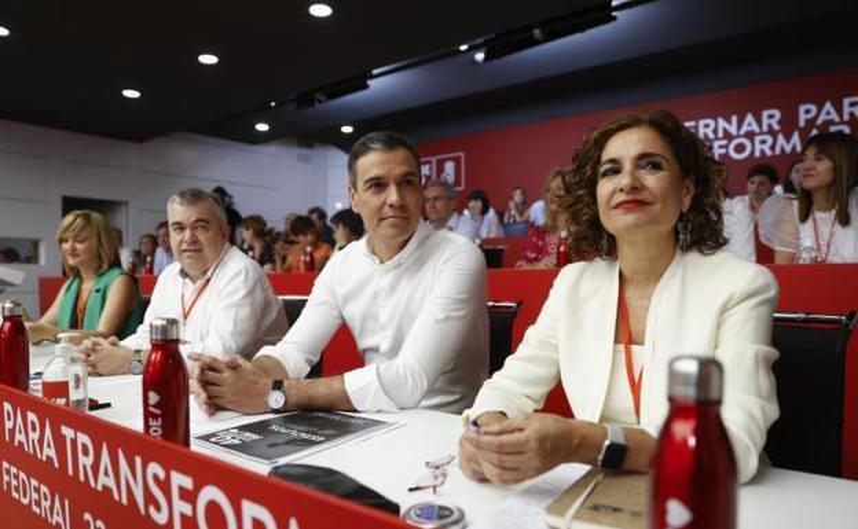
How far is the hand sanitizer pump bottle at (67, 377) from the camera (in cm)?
132.8
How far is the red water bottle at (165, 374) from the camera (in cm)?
100.7
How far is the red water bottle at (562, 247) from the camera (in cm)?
325.0
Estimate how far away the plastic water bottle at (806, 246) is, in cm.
306.4
